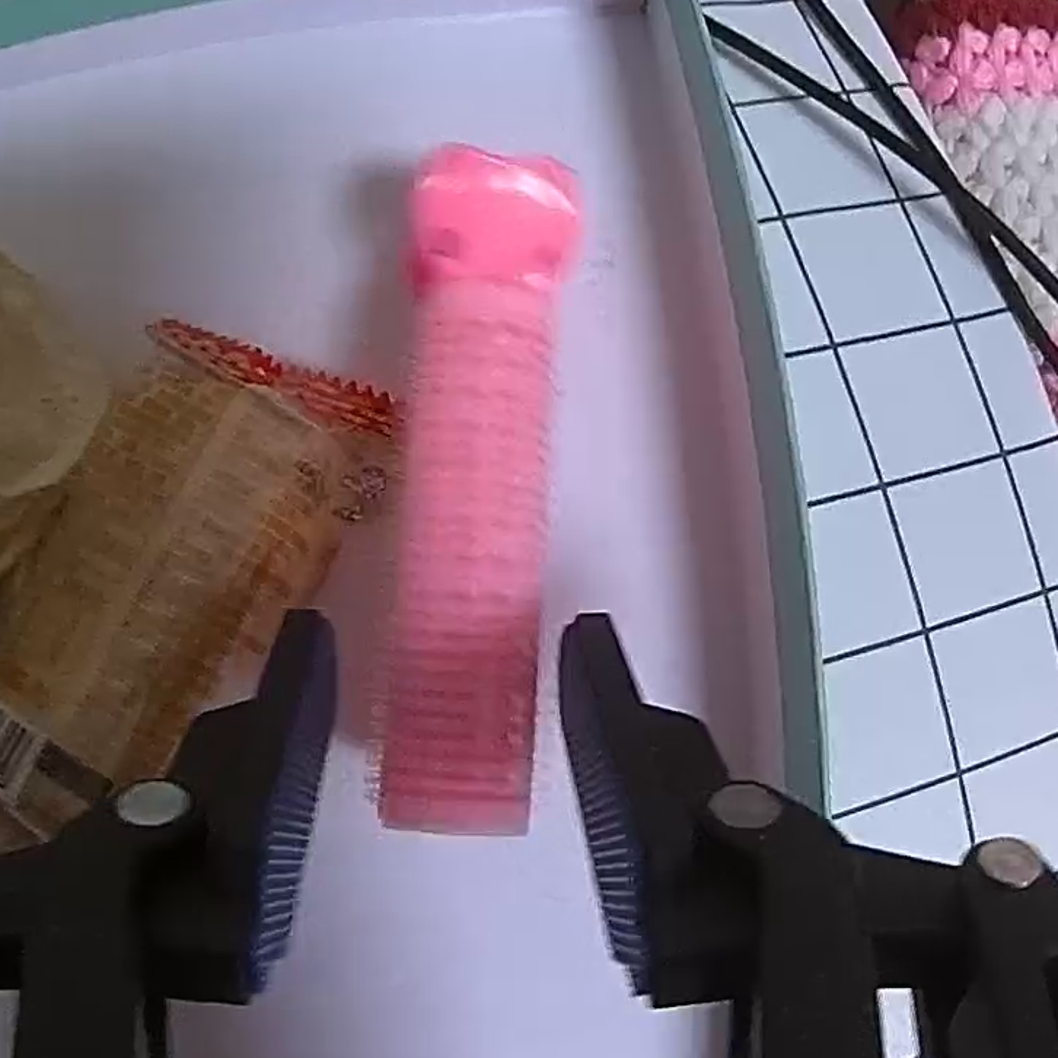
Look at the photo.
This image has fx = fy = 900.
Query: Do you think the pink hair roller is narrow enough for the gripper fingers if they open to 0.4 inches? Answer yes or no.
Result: No
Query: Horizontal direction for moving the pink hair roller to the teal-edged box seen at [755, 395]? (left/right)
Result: Right
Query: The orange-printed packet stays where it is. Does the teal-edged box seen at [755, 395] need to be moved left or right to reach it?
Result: Left
